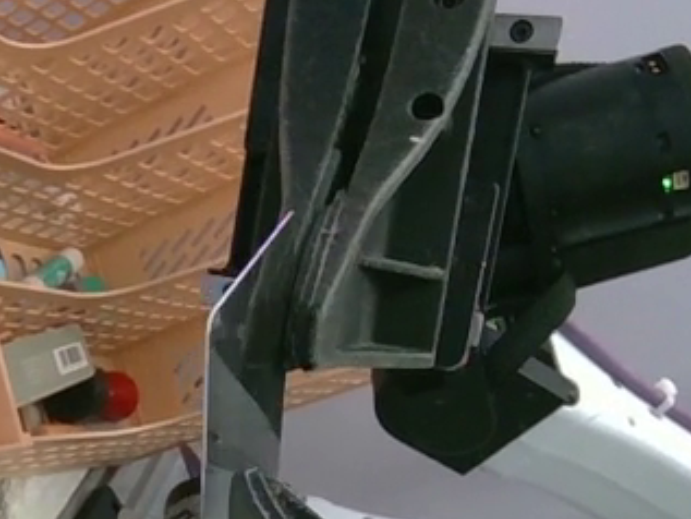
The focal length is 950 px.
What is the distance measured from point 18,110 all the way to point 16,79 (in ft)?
0.09

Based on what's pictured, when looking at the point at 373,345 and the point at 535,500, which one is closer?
the point at 373,345

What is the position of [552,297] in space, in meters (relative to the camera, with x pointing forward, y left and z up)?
(0.360, -0.070, -0.015)

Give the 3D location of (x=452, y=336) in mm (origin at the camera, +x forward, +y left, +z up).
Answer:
(258, -26, -21)

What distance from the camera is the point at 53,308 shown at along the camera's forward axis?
20.55 inches

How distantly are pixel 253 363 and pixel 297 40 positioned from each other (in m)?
0.10

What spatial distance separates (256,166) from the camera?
0.916ft

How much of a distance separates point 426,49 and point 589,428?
0.21 m

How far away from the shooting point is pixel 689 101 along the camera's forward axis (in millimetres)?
328

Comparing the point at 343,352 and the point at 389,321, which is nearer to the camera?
the point at 343,352

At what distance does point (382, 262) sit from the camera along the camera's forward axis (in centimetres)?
23.6

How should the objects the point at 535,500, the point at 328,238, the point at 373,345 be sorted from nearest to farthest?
the point at 328,238 < the point at 373,345 < the point at 535,500

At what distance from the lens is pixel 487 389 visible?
1.216 feet

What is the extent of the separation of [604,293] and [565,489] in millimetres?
318

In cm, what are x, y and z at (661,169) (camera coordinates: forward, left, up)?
(32.6, -9.4, 2.6)

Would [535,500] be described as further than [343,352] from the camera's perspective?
Yes

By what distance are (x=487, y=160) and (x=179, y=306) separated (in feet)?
1.26

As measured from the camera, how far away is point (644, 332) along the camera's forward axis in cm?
73.0

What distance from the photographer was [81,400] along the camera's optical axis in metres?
0.56

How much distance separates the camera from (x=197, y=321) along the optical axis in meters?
0.66

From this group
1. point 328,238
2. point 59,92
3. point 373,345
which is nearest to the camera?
point 328,238

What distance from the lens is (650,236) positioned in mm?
333

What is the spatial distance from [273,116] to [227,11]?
37.4cm
